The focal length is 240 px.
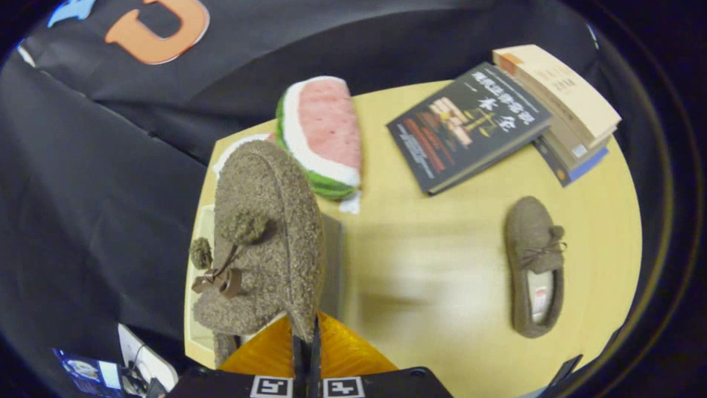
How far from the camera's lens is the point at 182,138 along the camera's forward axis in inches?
29.54

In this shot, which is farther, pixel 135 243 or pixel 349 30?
pixel 135 243

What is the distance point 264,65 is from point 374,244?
1.903ft

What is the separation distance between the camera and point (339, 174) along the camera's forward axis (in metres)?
0.38

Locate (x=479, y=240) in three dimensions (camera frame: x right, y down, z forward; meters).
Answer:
(0.210, 0.074, 0.351)

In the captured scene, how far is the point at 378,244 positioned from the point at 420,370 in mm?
338

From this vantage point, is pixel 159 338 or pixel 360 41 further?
pixel 159 338

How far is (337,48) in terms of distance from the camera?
488 millimetres

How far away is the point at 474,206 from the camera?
14.79 inches

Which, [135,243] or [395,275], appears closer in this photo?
[395,275]

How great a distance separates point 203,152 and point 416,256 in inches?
37.10

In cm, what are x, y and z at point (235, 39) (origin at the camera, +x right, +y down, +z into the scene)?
(-27.3, -47.6, 42.1)

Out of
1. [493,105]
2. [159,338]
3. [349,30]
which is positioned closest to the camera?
[493,105]

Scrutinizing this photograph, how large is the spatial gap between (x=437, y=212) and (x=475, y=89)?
0.875 feet

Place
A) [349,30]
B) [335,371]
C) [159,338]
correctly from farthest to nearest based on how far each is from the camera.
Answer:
1. [159,338]
2. [349,30]
3. [335,371]

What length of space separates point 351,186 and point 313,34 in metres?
0.45

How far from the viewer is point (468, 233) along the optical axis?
0.36m

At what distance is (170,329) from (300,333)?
1232 mm

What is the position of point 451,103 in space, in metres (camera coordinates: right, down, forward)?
(0.183, -0.194, 0.374)

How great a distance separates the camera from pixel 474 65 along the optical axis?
1.700ft

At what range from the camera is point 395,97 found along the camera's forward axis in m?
0.53

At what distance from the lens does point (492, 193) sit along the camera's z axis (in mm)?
373

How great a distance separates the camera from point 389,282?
368 mm
